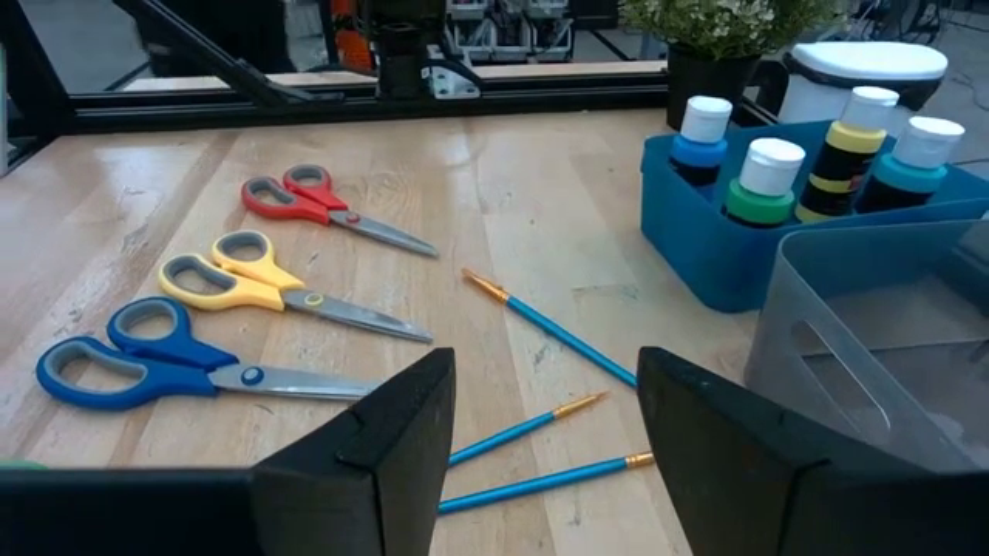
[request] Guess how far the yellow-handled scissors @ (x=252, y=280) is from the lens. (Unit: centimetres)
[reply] 32.2
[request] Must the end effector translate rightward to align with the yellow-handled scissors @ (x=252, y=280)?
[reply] No.
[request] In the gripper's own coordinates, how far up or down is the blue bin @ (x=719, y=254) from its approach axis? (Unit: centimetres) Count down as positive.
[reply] 3.0
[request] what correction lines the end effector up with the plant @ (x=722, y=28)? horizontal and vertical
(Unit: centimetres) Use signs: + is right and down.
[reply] 17.4, -10.8
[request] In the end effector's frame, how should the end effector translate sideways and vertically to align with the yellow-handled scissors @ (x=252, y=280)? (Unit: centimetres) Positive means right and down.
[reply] -16.9, 5.6
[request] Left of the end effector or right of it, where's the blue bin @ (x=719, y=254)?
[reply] right
